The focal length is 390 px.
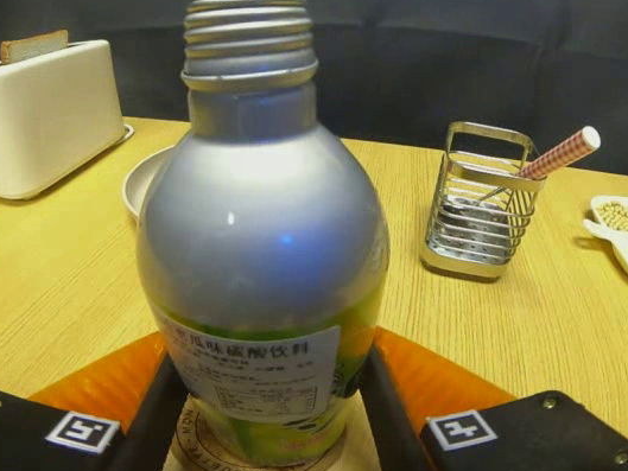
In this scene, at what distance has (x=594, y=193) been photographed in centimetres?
36.1

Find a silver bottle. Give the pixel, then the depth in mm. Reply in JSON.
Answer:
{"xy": [261, 235], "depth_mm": 71}

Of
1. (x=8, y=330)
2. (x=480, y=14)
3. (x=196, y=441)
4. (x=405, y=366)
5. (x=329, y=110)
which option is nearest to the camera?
(x=405, y=366)

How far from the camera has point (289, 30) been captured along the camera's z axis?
65 mm

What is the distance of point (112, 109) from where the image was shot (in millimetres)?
440

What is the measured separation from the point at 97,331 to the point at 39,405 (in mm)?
155

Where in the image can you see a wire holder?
[481, 205]

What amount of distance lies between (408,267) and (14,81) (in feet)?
1.343

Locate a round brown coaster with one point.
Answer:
(220, 470)

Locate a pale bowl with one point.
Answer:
(141,180)

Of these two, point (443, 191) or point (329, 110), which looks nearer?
point (443, 191)

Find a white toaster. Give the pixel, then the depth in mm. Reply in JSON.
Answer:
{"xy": [37, 115], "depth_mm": 315}

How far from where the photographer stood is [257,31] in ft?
0.204

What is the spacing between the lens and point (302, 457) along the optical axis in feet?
0.461

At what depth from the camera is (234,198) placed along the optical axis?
71 millimetres

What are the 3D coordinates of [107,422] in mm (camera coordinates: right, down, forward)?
(-47, 55, 74)

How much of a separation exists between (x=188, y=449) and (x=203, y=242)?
0.458 feet

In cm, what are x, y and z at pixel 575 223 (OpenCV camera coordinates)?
(25.4, -0.2, 31.7)

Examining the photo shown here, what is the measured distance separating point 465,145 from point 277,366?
0.585m

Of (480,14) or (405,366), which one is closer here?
(405,366)

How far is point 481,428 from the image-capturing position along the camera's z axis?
75mm

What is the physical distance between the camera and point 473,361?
20.5 cm
